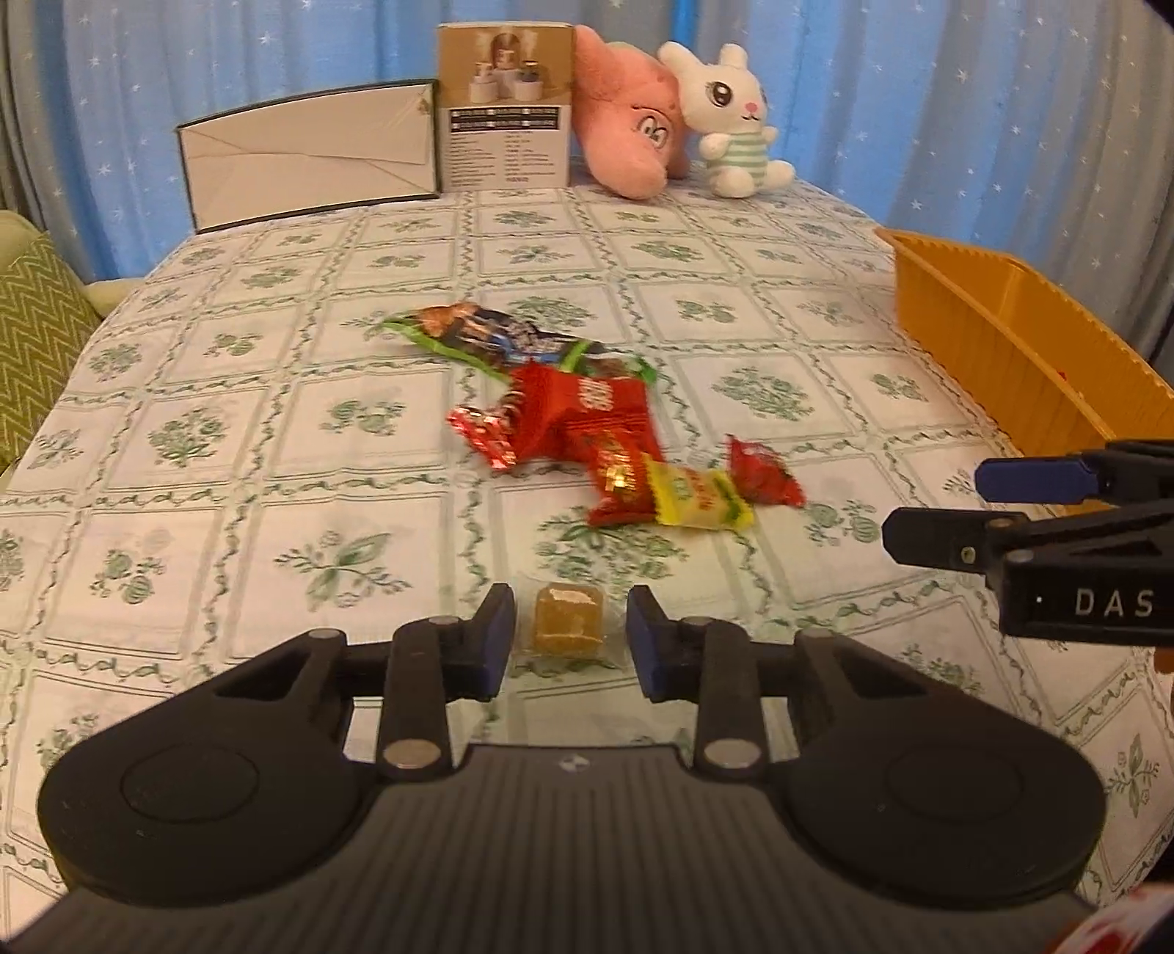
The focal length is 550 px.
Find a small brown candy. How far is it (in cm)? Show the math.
Pixel: (569, 617)
Opposite edges: (564, 659), (571, 583)
Size in the image = sqrt((571 - 564)^2 + (659 - 583)^2) = 76 px
Physical size: about 2.3 cm
Depth = focal length * physical size / size in the image = 550 * 2.3 / 76 = 16.6 cm
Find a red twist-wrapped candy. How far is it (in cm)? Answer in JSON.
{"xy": [764, 474], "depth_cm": 20.8}
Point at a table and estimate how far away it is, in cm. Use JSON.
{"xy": [243, 456], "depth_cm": 22.2}
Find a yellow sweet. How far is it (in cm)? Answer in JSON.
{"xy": [701, 500], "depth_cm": 19.9}
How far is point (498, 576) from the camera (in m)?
0.189
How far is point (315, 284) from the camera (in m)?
0.339
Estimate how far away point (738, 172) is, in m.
0.496
